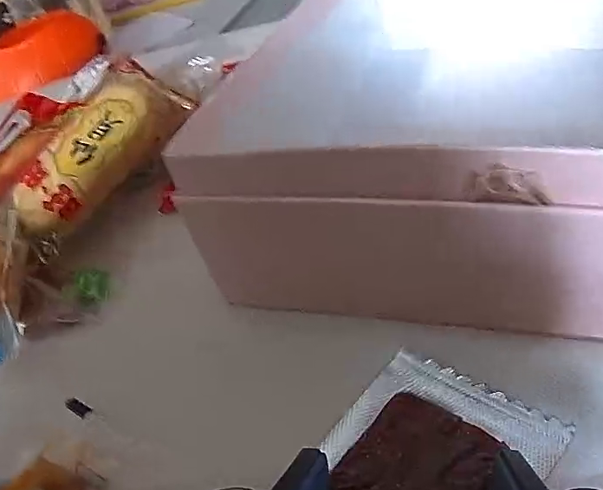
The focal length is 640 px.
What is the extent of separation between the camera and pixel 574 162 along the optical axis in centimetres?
14.4

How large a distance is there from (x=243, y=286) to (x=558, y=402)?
0.114m

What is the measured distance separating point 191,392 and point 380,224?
87 millimetres

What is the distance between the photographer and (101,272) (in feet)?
0.897

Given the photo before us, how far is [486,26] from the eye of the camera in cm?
31.6

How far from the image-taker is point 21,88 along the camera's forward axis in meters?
0.646

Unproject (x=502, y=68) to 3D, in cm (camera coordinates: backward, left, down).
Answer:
(-30.2, -9.7, -8.9)

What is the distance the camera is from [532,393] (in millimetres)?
172

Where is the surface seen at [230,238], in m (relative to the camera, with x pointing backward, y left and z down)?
(-0.211, 0.023, -0.002)

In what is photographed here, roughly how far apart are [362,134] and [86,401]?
164 millimetres

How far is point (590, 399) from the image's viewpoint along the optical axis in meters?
0.164

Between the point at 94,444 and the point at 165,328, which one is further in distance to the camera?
the point at 165,328

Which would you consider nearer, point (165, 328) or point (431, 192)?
point (431, 192)

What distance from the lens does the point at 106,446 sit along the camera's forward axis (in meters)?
0.206

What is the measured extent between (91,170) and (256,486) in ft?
0.517

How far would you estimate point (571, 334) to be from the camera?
179mm

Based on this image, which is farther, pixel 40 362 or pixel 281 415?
pixel 40 362

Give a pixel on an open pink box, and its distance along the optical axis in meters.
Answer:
(510,266), 0.171 meters
